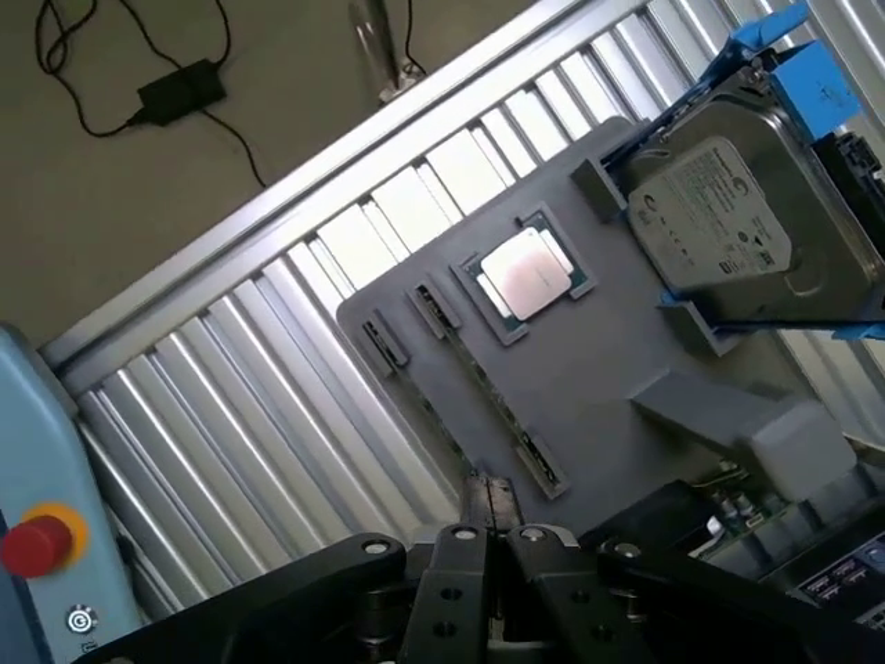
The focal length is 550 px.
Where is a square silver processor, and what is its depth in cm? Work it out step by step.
Position in the image: (527, 273)
Edge pixels: (489, 299), (560, 249)
Size in pixels = √((560 - 489)² + (299 - 249)²) = 87 px
Real size ≈ 4.9 cm
Depth = focal length · real size / size in pixels = 550 · 4.9 / 87 = 31.0 cm
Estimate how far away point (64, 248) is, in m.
1.189
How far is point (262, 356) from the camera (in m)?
0.331
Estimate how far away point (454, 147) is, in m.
0.325
